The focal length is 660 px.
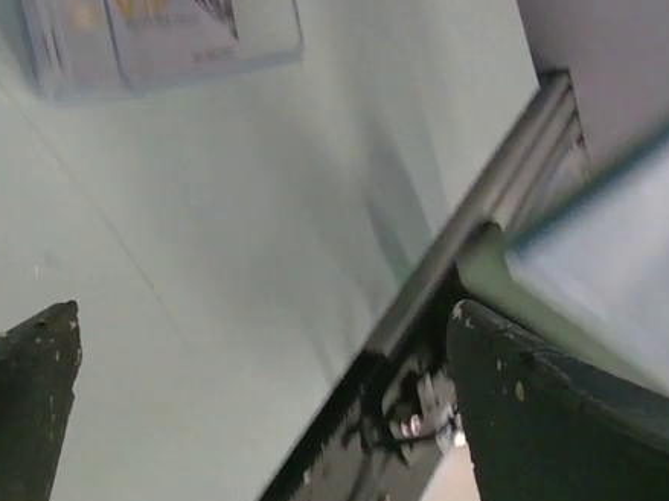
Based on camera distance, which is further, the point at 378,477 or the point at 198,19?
the point at 378,477

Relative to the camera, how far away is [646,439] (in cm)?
7.7

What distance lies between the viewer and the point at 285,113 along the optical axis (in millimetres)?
362

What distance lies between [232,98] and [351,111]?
9.9 centimetres

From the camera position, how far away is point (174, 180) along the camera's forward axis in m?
0.305

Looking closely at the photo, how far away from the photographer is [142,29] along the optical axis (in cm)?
25.3

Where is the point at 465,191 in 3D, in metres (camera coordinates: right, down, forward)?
(0.101, -0.047, 0.524)

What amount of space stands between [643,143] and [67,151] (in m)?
0.209

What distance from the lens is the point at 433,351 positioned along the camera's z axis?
1.590 feet

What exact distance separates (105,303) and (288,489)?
0.561 feet

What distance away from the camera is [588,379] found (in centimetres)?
10.2

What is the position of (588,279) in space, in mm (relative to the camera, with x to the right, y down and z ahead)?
(66, 7, 179)

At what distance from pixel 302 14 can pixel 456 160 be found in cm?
19.2

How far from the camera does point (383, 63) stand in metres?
0.430

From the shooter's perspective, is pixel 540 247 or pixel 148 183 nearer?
pixel 540 247

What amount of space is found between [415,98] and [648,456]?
1.334 ft

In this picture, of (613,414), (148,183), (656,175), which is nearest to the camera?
(613,414)

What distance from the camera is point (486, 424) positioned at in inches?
4.96

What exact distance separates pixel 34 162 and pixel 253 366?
16.2 centimetres

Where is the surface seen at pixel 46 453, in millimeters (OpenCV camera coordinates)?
(-55, 39, 121)

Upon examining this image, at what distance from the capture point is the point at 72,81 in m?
0.236

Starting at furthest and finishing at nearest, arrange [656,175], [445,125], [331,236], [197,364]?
[445,125], [331,236], [197,364], [656,175]

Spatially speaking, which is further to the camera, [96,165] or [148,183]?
[148,183]
